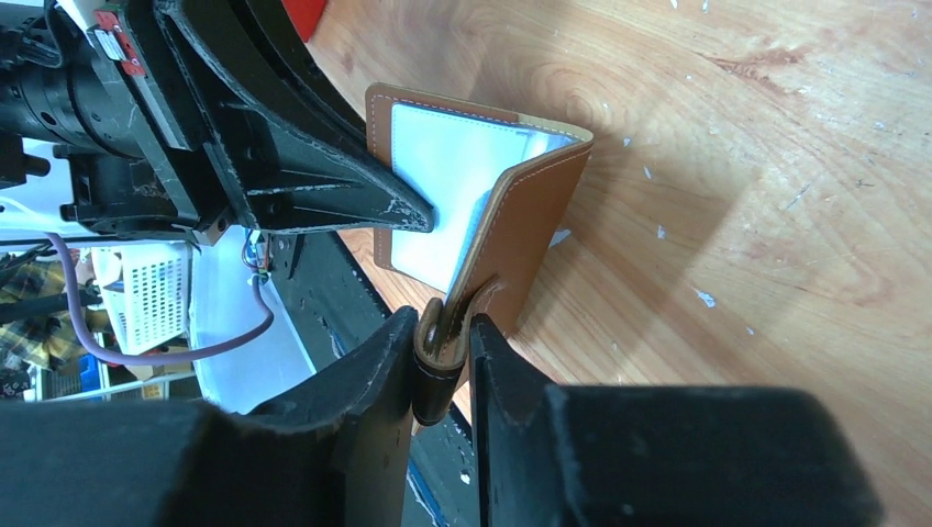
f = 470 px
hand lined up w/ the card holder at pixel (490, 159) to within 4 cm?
Yes.
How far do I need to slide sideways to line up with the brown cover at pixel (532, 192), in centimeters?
Right: 2.7 cm.
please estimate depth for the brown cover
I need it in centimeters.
About 14.3 cm.
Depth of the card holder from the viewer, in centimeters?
About 18.0 cm.
